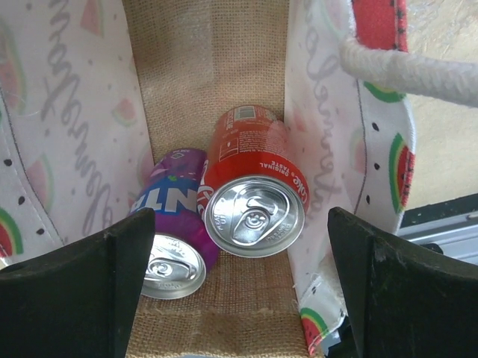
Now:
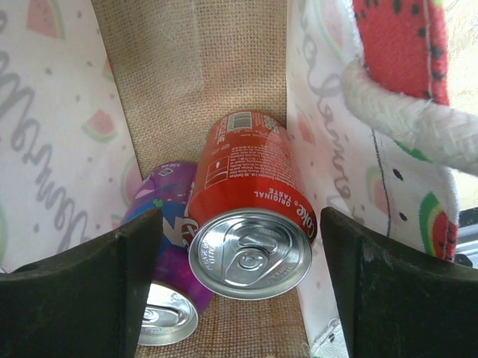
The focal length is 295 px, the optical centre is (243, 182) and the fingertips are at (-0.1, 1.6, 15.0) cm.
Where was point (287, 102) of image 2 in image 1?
[285, 99]
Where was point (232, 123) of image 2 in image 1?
[238, 114]
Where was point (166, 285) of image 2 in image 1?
[181, 241]
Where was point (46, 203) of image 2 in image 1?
[81, 172]
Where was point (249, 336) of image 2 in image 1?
[246, 296]
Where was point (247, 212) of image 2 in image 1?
[253, 177]
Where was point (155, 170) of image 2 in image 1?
[167, 155]
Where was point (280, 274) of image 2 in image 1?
[278, 235]
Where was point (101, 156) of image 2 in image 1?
[124, 138]
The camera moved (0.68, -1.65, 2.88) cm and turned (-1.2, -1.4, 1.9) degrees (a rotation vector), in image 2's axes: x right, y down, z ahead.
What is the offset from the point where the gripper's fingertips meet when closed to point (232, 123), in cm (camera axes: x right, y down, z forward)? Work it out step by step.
In image 1: (238, 114)
Lens distortion: small
Corrected for the turn = (238, 114) rotated by (1.2, 1.4, -1.9) degrees = (243, 108)
Disparity in y = 108 - 123 = -15 px
Pixels from centre = 108 - 182 = -74 px
Depth = (focal length * move down - pixels from centre * move ahead) / disparity = (295 * (-1.65) - (-74) * 2.88) / (-15) = (-486.75 - (-213.12)) / (-15) = -273.63 / (-15) = 18.2 cm
Right of the camera = (x - centre x) * depth / focal length = (232 - 243) * 18.2 / 295 = -0.7 cm
Down from the camera = (y - centre y) * depth / focal length = (123 - 182) * 18.2 / 295 = -3.6 cm
Offset = (right, down, depth) - fingertips = (-0.7, -3.6, 18.2) - (-0.1, 1.6, 15.0) = (-0.6, -5.2, 3.2) cm
If I closed now, would that point be between the fingertips? no
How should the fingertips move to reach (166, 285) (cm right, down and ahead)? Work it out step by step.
In image 1: (181, 241)
Lens distortion: small
Corrected for the turn = (181, 241) rotated by (1.2, 1.4, -1.9) degrees = (191, 236)
Disparity in y = 236 - 285 = -49 px
Pixels from centre = 236 - 182 = 54 px
Depth = (focal length * move down - pixels from centre * move ahead) / disparity = (295 * (-1.65) - 54 * 2.88) / (-49) = (-486.75 - 155.52) / (-49) = -642.27 / (-49) = 13.1 cm
Right of the camera = (x - centre x) * depth / focal length = (166 - 243) * 13.1 / 295 = -3.4 cm
Down from the camera = (y - centre y) * depth / focal length = (285 - 182) * 13.1 / 295 = 4.6 cm
Offset = (right, down, depth) - fingertips = (-3.4, 4.6, 13.1) - (-0.1, 1.6, 15.0) = (-3.3, 3.0, -1.9) cm
If I closed now, would that point be between the fingertips? maybe
